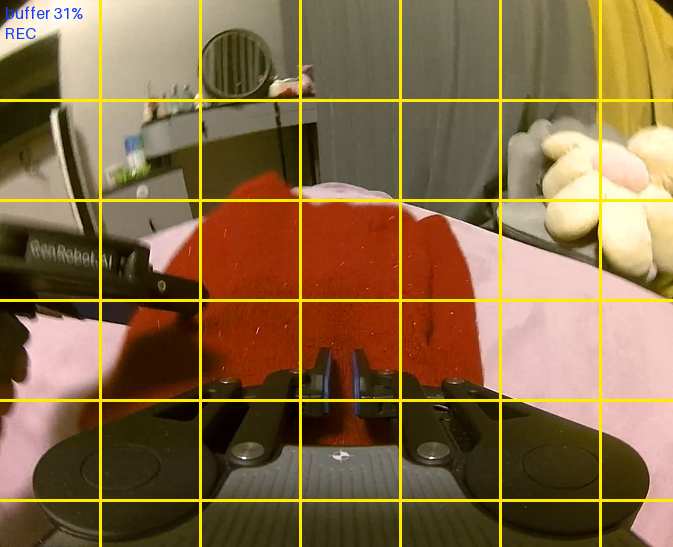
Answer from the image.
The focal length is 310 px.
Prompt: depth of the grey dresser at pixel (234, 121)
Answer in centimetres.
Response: 126.0

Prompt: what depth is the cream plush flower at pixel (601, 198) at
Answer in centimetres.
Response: 47.2

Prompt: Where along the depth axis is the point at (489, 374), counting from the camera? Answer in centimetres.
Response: 19.7

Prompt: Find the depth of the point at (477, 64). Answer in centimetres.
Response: 80.4

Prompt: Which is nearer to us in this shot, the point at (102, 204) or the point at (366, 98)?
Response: point at (102, 204)

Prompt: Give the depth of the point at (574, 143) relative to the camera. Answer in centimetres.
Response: 58.9

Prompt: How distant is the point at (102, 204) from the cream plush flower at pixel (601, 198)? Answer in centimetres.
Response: 164.9

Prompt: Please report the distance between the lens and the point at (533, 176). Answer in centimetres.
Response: 75.6

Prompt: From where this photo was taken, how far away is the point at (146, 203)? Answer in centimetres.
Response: 113.0

